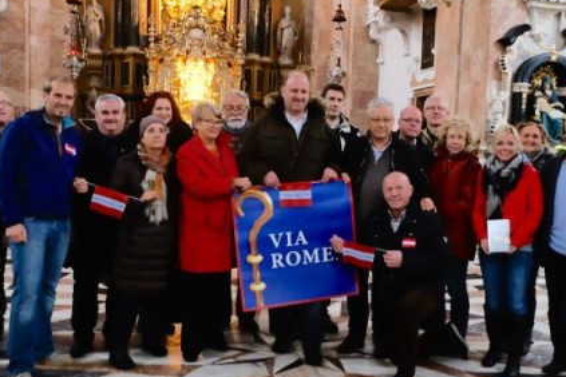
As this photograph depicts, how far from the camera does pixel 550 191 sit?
4415 mm

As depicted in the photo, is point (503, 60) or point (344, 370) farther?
point (503, 60)

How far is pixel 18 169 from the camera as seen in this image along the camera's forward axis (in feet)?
13.4

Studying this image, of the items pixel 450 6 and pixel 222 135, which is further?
pixel 450 6

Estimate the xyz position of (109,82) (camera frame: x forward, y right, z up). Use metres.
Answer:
(25.93, -6.59, 4.03)

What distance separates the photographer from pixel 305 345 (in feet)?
15.3

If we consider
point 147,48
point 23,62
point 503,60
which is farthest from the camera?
point 147,48

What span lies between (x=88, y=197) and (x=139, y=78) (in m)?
21.9

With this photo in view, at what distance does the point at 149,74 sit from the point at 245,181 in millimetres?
22054

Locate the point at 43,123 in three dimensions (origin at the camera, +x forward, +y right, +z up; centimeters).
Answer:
(416, -145, 39)

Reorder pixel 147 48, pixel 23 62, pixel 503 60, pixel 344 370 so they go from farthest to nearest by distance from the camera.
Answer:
pixel 147 48
pixel 23 62
pixel 503 60
pixel 344 370

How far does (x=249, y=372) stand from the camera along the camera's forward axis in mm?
4475

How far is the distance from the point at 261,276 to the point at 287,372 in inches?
26.1

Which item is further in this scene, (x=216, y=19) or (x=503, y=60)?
(x=216, y=19)

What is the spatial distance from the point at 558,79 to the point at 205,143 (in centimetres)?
892

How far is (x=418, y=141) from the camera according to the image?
4.97 meters

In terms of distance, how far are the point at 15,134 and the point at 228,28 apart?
23583 millimetres

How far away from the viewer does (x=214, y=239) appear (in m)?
4.49

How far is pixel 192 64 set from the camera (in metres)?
25.9

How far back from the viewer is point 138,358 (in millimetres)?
4710

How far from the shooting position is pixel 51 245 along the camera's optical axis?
14.0 ft

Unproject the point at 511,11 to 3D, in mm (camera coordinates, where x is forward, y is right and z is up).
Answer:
(11234, 3847, 2980)

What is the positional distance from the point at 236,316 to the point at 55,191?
2361 mm
